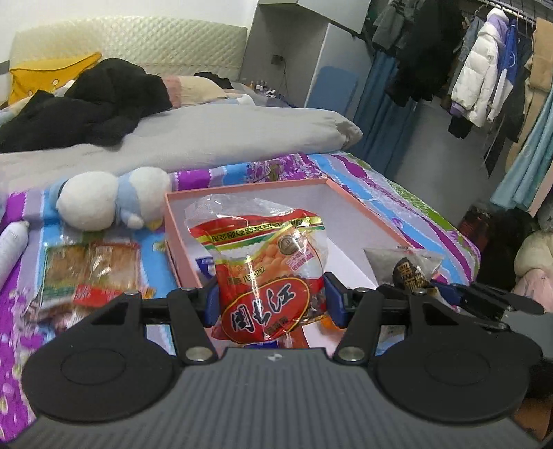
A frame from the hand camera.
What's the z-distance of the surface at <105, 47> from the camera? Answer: 111.3cm
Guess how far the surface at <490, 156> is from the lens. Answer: 104.9cm
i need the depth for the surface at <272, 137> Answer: 79.5cm
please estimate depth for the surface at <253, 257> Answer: 14.0cm
